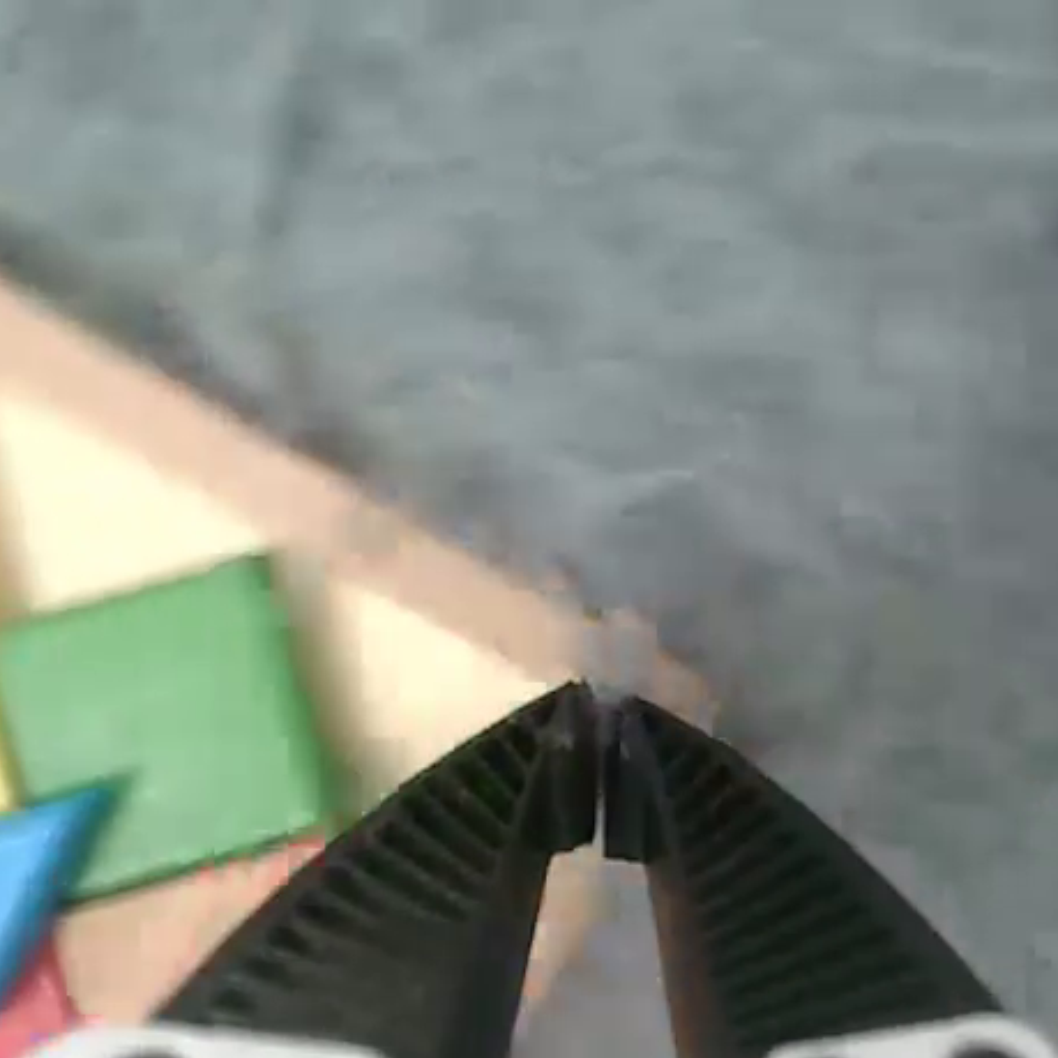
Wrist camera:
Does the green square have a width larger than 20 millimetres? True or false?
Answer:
true
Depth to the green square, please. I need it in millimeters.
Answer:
around 134 millimetres
